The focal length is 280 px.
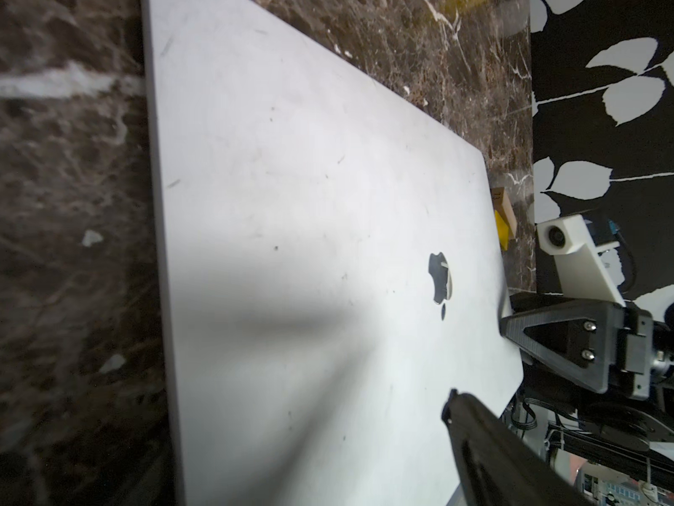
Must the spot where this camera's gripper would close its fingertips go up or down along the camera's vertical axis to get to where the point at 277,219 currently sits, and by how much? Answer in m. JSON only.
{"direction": "up", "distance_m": 0.059}

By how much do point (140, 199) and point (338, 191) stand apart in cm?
7.0

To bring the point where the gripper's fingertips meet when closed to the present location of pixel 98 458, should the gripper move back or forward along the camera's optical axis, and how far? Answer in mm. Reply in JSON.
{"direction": "back", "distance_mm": 20}

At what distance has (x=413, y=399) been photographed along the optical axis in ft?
0.47

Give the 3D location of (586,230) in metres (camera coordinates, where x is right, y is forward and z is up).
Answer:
(0.209, 0.244, 0.019)

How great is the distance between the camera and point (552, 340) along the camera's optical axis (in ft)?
0.83

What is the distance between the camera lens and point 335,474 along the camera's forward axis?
4.05 inches

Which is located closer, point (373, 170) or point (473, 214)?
point (373, 170)

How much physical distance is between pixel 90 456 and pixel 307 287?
73mm

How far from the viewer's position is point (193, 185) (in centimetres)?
8.0

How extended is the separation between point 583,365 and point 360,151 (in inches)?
9.06

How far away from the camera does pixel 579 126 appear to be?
579 millimetres

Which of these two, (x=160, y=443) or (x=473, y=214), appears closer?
(x=160, y=443)

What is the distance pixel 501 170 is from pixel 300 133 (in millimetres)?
366

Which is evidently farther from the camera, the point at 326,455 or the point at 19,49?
the point at 326,455

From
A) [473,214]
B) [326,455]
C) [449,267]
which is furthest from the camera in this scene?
[473,214]

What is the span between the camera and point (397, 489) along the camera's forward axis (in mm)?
127

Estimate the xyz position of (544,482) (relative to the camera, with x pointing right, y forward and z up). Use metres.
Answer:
(0.044, 0.062, -0.045)

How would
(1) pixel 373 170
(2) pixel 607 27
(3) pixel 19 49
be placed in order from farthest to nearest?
(2) pixel 607 27 > (1) pixel 373 170 > (3) pixel 19 49

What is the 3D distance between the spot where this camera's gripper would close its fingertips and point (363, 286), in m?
0.05

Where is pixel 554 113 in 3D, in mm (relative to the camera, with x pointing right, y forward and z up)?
(458, 603, 276)

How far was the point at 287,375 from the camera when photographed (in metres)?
0.09

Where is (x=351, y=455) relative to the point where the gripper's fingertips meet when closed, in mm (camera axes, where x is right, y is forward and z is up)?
(8, 13, -24)

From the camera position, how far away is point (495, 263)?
0.27 metres

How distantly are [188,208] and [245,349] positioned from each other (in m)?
0.04

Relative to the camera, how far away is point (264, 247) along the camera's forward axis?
92mm
